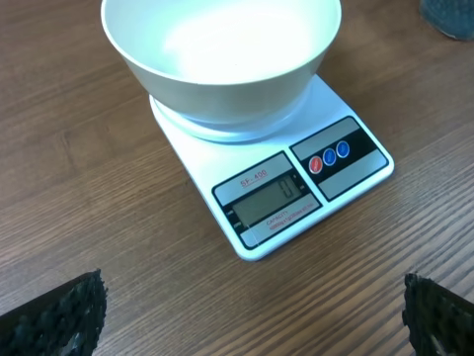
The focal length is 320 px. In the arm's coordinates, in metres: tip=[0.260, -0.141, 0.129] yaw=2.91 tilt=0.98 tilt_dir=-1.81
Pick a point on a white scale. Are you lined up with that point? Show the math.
White scale: at (278, 179)
Going straight down, the gripper lands at: (256, 332)
Error right in the picture ≈ 0.015 m
Error up in the picture ≈ 0.107 m
Picture right, in the arm's axes = (cos(yaw), sin(yaw)) = (cos(2.91), sin(2.91)) = (-0.973, 0.230)
Picture up, in the arm's axes = (-sin(yaw), cos(yaw)) = (-0.230, -0.973)
Move = error right × picture right + error up × picture up = 0.015 × (-0.973, 0.230) + 0.107 × (-0.230, -0.973) = (-0.039, -0.101) m
Goal = tip + move = (0.260, -0.141) + (-0.039, -0.101) = (0.221, -0.242) m
Length of the move = √((-0.039)² + (-0.101)²) = 0.108 m
Lined up (within 0.02 m)? 0.108 ≥ 0.02, so no
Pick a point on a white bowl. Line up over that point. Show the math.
White bowl: at (222, 55)
Going straight down, the gripper lands at: (256, 332)
Error right in the picture ≈ -0.036 m
Error up in the picture ≈ 0.222 m
Picture right, in the arm's axes = (cos(yaw), sin(yaw)) = (cos(2.91), sin(2.91)) = (-0.973, 0.230)
Picture up, in the arm's axes = (-sin(yaw), cos(yaw)) = (-0.230, -0.973)
Move = error right × picture right + error up × picture up = -0.036 × (-0.973, 0.230) + 0.222 × (-0.230, -0.973) = (-0.016, -0.224) m
Goal = tip + move = (0.260, -0.141) + (-0.016, -0.224) = (0.244, -0.365) m
Length of the move = √((-0.016)² + (-0.224)²) = 0.225 m
Lined up before the move (within 0.02 m)? 0.225 ≥ 0.02, so no
